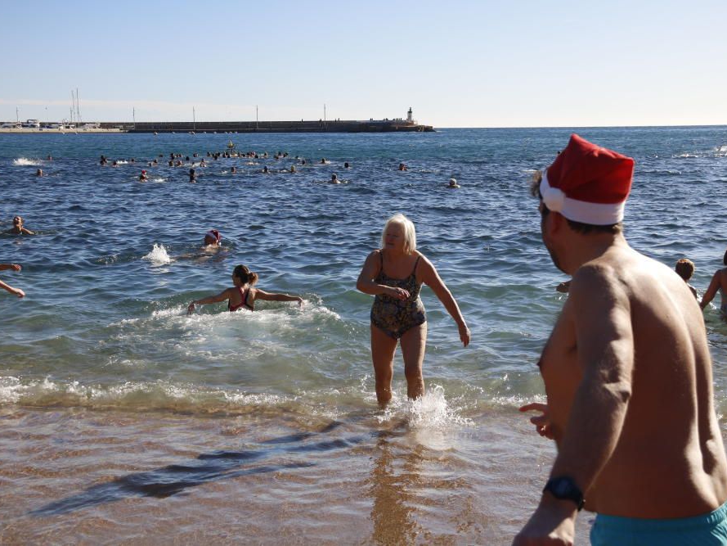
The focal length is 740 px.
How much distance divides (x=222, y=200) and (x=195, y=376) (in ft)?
61.2

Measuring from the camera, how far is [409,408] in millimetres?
6530

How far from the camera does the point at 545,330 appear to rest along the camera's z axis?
959cm

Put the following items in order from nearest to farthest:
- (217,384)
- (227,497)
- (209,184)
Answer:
(227,497) < (217,384) < (209,184)

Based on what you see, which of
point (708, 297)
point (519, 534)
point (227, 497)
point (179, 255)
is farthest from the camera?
point (179, 255)

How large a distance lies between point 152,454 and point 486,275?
8410 mm

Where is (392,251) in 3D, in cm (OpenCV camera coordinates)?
(24, -18, 608)

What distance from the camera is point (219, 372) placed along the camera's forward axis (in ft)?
26.4

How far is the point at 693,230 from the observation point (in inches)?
705

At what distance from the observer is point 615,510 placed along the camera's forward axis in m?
1.98

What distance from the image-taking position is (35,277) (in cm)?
1327

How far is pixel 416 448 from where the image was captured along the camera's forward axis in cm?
574

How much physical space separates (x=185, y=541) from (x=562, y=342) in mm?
3104

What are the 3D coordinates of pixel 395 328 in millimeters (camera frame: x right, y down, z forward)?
(270, 471, 6231)

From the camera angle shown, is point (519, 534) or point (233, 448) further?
point (233, 448)

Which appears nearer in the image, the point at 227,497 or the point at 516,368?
the point at 227,497

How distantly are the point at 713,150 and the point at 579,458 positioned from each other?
75.5 meters

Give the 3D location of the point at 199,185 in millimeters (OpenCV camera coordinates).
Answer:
(-7019, -3756, 31686)

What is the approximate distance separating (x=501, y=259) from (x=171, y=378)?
8.29m

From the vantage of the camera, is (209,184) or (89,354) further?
(209,184)

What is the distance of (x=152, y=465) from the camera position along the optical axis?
5.41 meters

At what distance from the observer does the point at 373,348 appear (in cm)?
641

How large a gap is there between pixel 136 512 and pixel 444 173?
3524 centimetres
